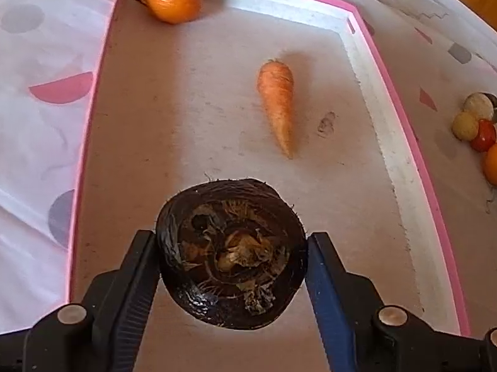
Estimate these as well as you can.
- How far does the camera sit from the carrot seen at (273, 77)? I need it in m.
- The depth is 0.23 meters.
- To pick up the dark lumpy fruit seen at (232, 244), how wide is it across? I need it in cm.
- Somewhere near 4 centimeters.
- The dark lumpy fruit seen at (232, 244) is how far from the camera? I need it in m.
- I'd say 0.10 meters.
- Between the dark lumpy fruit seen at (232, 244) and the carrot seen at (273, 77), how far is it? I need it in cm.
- 15 centimeters
